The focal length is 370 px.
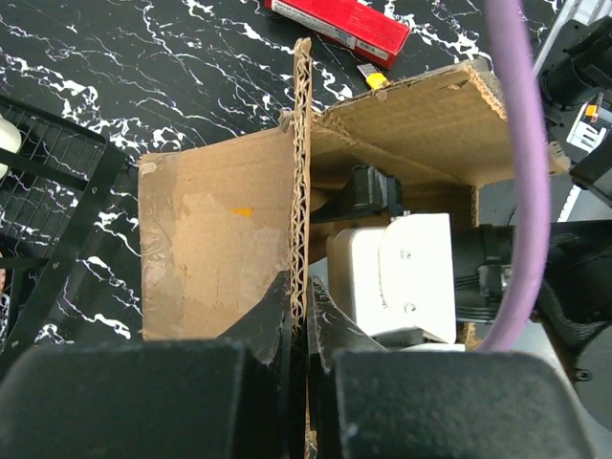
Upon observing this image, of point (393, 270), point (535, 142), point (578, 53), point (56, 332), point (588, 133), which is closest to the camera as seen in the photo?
point (535, 142)

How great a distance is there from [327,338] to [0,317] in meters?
0.551

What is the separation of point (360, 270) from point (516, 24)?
87mm

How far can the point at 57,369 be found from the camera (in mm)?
34

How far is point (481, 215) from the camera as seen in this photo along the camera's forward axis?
49.1 centimetres

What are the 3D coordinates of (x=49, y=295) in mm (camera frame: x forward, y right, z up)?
(435, -305, -74)

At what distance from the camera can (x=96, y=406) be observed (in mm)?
33

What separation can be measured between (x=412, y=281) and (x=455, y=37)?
50.8cm

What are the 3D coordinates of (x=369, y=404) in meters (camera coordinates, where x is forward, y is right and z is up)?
(0.032, 0.005, -0.015)

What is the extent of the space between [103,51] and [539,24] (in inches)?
24.13

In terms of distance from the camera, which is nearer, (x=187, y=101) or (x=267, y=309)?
(x=267, y=309)

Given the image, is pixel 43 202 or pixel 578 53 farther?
pixel 43 202

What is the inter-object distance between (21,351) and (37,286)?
3.60 inches

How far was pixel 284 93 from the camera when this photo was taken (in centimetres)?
50.5

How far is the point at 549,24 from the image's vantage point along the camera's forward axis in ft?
1.727

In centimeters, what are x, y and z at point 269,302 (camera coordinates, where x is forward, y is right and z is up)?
(10.0, -1.0, -1.9)

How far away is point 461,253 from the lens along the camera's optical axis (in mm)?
208

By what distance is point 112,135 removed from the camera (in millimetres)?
493

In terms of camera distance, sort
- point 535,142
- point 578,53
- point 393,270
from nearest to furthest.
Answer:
point 535,142 → point 393,270 → point 578,53

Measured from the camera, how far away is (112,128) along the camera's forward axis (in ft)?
1.620

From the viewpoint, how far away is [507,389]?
0.033 meters

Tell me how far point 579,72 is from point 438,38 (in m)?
0.181

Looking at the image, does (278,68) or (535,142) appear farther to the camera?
(278,68)
